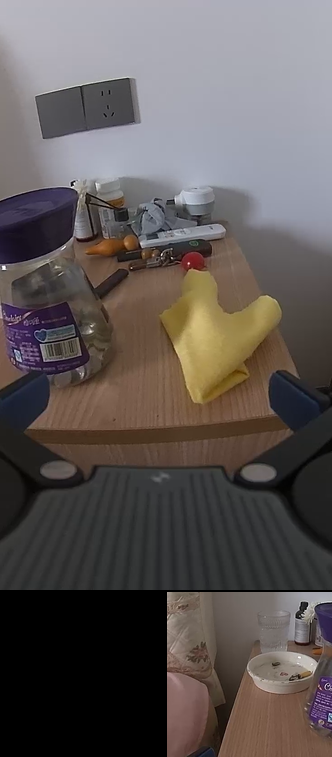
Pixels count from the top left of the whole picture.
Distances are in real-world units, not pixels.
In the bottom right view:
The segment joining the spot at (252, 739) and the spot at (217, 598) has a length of 421 mm.
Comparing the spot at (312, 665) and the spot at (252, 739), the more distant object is the spot at (312, 665).
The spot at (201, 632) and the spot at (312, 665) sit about 267 mm from each other.
